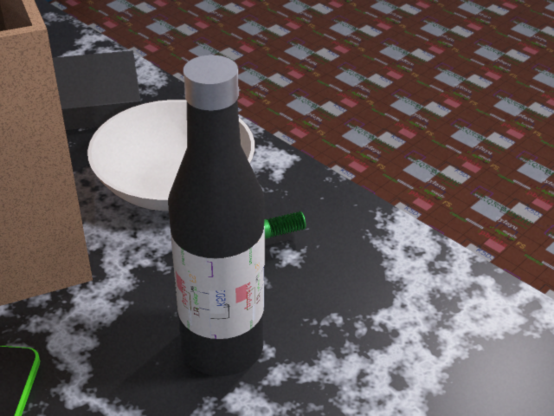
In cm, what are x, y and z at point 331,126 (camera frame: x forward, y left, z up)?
(232.1, -14.8, 22.4)

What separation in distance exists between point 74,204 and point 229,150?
0.570 ft

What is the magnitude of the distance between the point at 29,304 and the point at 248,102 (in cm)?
179.9

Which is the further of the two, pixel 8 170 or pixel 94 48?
pixel 94 48

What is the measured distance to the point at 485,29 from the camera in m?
2.741

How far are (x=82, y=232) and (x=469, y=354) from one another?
29.8 cm

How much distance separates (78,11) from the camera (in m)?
2.791

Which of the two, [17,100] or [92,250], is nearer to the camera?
[17,100]

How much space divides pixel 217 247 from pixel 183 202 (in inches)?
1.37

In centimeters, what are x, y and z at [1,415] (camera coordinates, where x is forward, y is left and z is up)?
(55.9, 18.2, -13.7)

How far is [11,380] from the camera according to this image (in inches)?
22.87

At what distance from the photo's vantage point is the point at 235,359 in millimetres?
587

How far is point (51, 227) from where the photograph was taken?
617mm

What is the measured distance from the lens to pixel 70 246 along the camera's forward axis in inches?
24.99

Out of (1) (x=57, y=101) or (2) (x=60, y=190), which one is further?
(2) (x=60, y=190)

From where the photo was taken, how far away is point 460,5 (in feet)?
9.384

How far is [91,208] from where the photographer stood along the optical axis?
2.393 ft
